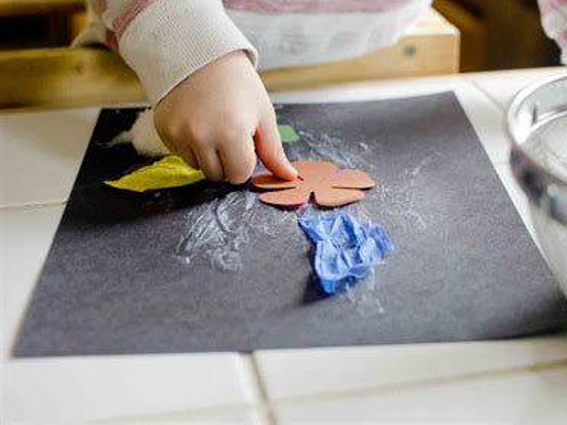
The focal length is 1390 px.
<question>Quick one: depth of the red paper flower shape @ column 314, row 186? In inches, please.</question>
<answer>About 29.3 inches.</answer>
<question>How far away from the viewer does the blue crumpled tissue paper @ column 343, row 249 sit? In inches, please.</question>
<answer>About 26.5 inches.</answer>
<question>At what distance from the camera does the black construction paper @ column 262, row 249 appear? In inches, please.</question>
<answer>About 26.7 inches.</answer>
